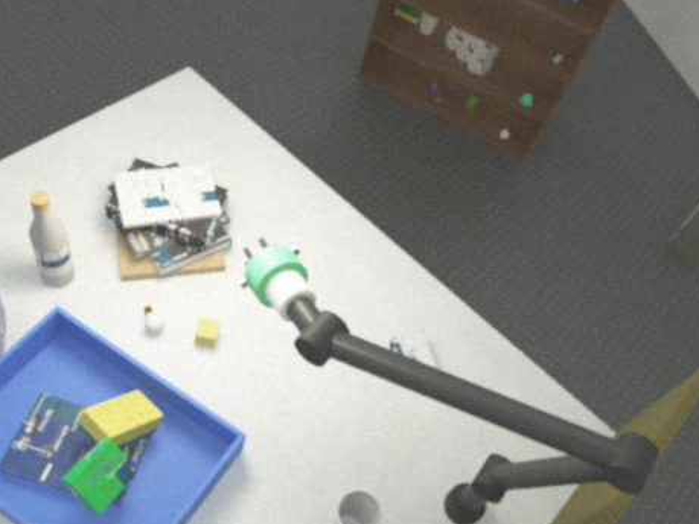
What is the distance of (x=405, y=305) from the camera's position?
1.496 m

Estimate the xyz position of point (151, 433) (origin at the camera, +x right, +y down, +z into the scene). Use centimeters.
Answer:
(-33.1, 28.7, 121.2)

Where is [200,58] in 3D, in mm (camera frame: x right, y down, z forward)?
(-563, -766, 2795)

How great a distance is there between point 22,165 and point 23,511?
2.338ft

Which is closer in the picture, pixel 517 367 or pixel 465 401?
pixel 465 401

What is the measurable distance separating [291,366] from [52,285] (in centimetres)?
46.5

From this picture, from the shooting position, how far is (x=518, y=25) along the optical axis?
103.50 inches

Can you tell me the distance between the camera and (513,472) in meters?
1.076

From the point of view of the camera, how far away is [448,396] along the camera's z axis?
0.938 metres

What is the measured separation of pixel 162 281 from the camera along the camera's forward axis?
141.7 centimetres

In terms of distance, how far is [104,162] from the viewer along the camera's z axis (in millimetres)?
1552

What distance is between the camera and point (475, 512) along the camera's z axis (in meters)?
1.237

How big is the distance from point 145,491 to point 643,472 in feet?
2.519

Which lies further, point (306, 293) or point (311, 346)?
point (306, 293)

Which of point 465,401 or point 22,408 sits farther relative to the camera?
point 22,408

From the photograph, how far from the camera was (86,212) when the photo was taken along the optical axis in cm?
147.2

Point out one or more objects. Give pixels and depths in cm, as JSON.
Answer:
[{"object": "box", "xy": [99, 476], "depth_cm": 109.7}, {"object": "book", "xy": [154, 206], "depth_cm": 138.6}, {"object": "bottle", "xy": [49, 242], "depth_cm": 125.2}, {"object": "cup", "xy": [357, 517], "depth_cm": 121.6}]

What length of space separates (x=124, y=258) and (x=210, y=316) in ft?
0.655
